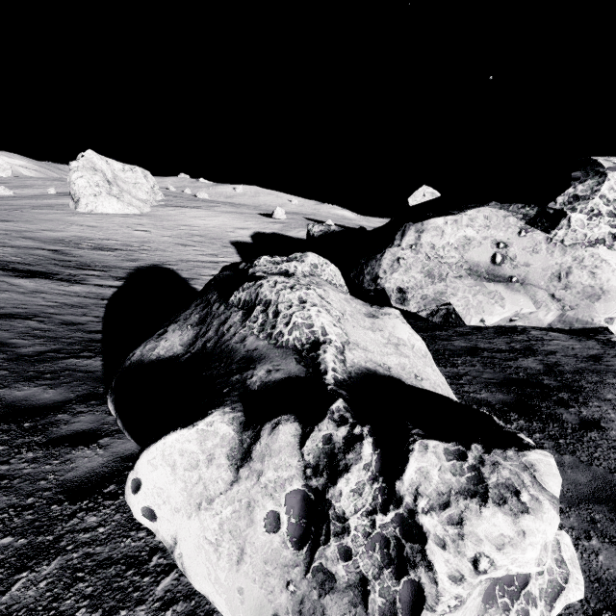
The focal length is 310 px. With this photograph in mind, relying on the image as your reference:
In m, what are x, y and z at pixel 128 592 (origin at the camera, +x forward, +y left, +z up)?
(2.48, 1.44, -2.29)

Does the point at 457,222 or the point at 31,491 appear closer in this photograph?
the point at 31,491

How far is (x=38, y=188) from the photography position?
2402 inches

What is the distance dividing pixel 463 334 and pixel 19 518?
45.4ft

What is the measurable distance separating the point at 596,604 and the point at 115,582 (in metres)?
4.28

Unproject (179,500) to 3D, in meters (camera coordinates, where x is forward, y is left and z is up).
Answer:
(2.43, 1.01, -1.52)

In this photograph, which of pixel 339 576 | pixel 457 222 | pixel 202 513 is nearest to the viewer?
pixel 339 576

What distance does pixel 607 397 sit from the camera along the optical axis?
7844 mm

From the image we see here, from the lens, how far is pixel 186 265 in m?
24.3

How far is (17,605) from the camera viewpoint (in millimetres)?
2279

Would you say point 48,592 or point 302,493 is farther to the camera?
point 48,592

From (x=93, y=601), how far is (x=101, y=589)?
85mm

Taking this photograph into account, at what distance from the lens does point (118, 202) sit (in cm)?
3897

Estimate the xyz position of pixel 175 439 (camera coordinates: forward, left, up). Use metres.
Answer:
(2.54, 1.09, -1.08)

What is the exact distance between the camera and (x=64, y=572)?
2.54 m

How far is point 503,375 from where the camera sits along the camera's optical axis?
8.70 metres

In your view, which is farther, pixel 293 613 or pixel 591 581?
pixel 591 581

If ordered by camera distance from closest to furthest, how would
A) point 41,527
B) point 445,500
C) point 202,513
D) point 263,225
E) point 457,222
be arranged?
point 445,500 < point 202,513 < point 41,527 < point 457,222 < point 263,225

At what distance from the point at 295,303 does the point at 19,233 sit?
2983 cm

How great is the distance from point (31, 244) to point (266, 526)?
1071 inches

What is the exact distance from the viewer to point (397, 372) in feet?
12.6

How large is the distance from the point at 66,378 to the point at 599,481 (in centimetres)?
906

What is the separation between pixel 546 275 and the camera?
12.1m
